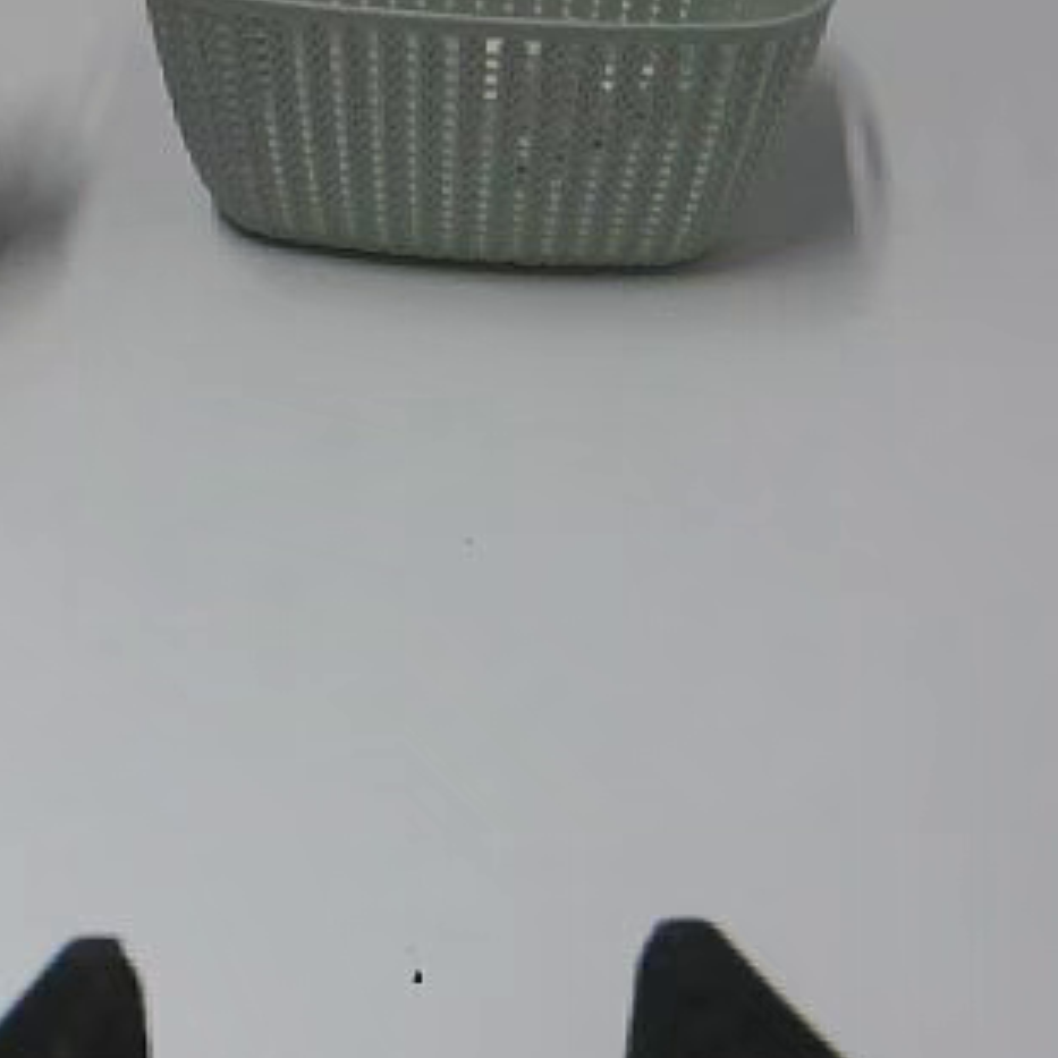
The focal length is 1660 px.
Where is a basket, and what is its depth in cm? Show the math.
Pixel: (491, 103)
Endpoints: (175, 117), (784, 117)
Apparent size = 784 - 175 = 609 px
True size ≈ 18.3 cm
Depth = focal length * true size / apparent size = 1660 * 18.3 / 609 = 49.9 cm
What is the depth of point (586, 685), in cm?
42.9
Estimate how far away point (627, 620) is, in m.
0.443
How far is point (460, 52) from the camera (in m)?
0.465
